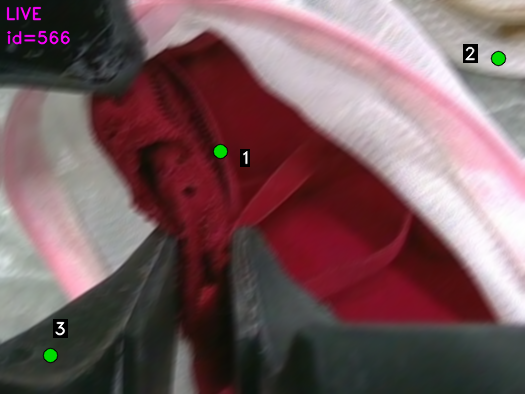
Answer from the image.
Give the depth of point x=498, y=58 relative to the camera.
27.1 centimeters

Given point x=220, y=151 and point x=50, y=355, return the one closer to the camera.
point x=50, y=355

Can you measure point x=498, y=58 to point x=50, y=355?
24.6 centimeters

